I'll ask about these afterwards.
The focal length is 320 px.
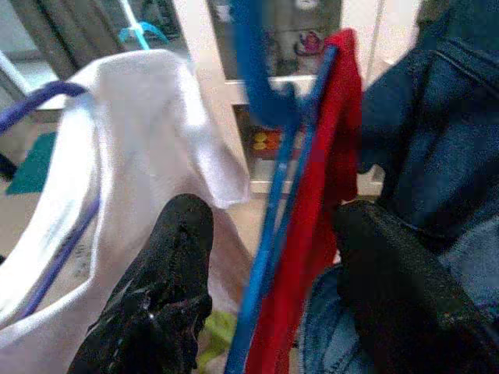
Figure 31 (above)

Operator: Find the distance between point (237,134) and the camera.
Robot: Around 84.0 cm.
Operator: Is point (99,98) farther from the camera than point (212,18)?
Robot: No.
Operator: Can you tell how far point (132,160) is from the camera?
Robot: Around 28.3 cm.
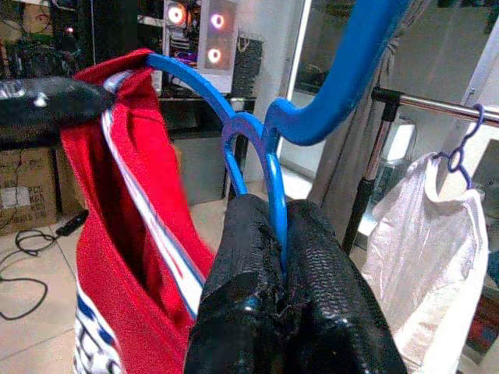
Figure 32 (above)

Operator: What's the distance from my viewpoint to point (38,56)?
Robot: Around 117.2 cm.
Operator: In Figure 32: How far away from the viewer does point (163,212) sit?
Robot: Around 14.2 cm.
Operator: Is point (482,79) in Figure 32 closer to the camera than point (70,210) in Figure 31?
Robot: No.
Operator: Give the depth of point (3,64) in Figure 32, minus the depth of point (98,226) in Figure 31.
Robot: 95.2 cm.
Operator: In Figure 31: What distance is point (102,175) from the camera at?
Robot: Around 24.0 cm.
